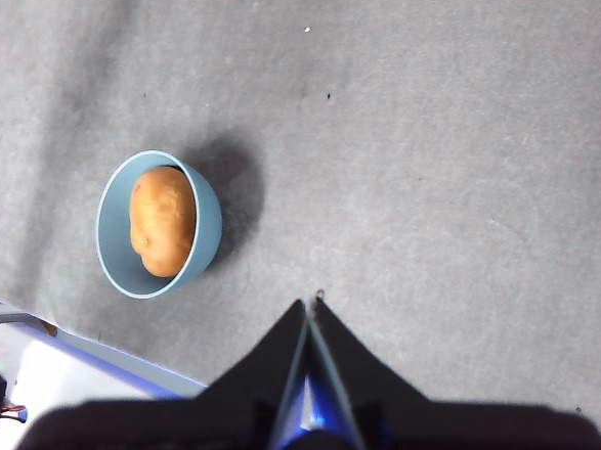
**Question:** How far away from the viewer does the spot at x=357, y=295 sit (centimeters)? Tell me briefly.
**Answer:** Roughly 34.0 cm.

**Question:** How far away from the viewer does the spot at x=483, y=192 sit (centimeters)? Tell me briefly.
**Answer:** Roughly 30.1 cm.

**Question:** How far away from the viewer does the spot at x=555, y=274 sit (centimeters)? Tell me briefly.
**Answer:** Roughly 27.6 cm.

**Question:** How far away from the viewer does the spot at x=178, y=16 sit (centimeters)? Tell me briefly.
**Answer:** Roughly 46.4 cm.

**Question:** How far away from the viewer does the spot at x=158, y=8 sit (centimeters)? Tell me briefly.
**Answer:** Roughly 48.0 cm.

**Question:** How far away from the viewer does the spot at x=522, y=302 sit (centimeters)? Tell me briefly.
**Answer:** Roughly 28.3 cm.

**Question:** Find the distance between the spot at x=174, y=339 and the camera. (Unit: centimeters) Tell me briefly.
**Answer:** The spot at x=174, y=339 sits about 42.9 cm away.

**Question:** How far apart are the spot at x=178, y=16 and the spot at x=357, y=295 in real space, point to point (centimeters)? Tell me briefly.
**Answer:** That's roughly 33.1 cm.

